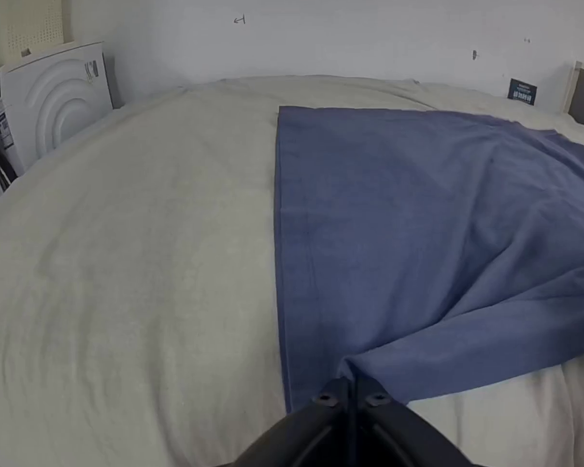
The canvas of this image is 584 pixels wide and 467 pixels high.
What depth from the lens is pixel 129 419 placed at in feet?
0.360

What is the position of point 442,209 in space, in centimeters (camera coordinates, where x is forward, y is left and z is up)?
(21.0, -12.6, 2.3)

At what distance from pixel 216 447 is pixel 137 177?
306 mm

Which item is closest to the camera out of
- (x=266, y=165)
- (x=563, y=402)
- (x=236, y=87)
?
(x=563, y=402)

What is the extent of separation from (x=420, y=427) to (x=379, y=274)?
0.110m

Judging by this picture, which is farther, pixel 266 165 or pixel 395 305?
pixel 266 165

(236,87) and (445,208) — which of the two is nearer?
(445,208)

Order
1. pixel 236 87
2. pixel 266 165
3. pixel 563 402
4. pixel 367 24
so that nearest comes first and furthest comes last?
pixel 563 402, pixel 266 165, pixel 236 87, pixel 367 24

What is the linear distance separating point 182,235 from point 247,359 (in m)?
0.121

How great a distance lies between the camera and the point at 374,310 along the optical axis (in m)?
0.143

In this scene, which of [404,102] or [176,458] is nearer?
[176,458]

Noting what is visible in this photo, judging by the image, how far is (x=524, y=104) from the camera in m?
0.839

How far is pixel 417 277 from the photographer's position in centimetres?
15.8

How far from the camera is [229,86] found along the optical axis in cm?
78.6

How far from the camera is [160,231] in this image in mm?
221

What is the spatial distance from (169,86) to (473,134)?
1218mm

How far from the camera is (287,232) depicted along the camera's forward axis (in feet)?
0.667

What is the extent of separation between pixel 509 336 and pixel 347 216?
14.3 cm

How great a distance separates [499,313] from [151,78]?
55.92 inches

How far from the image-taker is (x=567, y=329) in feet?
0.329

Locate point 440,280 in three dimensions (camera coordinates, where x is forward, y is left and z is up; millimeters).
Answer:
(154, -93, -29)

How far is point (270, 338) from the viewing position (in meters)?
0.140

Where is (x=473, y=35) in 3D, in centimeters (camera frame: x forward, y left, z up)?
(80.2, -70.2, 87.8)
